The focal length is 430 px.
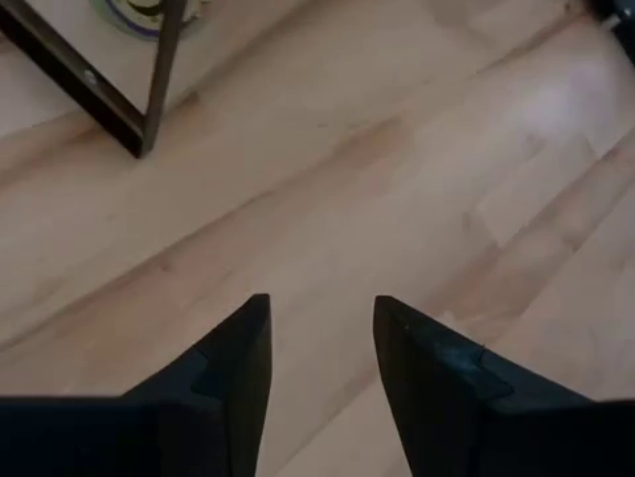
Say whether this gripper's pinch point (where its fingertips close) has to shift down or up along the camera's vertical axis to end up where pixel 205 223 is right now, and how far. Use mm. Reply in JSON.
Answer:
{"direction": "up", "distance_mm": 29}

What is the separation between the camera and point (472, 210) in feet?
1.165

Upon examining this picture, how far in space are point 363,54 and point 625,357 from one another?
351 mm

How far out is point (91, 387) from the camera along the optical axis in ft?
0.668

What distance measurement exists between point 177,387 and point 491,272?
1.078ft

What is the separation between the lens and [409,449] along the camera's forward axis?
85 millimetres

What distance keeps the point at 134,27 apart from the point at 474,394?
225 millimetres

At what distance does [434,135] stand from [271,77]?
0.143 meters

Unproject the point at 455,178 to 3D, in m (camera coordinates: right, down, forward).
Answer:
(0.111, -0.049, 0.355)

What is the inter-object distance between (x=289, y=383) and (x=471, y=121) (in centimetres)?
27.2

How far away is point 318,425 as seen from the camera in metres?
0.253

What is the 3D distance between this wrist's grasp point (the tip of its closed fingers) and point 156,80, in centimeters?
12.1

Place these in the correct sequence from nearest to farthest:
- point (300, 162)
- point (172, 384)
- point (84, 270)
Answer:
point (172, 384)
point (84, 270)
point (300, 162)

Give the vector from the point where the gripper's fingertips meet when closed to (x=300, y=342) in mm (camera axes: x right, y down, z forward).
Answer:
(-13, 43, 151)

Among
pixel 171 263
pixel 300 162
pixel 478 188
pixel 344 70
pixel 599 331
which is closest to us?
pixel 171 263

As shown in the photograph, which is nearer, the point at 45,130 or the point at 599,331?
the point at 45,130

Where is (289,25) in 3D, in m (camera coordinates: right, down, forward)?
(-0.021, -0.155, 0.312)

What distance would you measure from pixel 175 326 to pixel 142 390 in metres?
0.180

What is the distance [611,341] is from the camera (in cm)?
39.6

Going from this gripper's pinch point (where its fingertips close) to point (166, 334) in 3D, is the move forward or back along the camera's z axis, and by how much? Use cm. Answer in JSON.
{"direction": "forward", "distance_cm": 11.6}

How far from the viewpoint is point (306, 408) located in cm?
25.2

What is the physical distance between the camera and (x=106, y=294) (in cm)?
21.6

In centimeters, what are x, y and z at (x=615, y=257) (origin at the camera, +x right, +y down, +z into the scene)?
(28.7, 1.9, 42.9)

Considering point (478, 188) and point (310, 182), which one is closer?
point (310, 182)

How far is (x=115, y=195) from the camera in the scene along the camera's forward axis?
0.229m

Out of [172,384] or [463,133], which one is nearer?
[172,384]

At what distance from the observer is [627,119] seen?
1.653ft
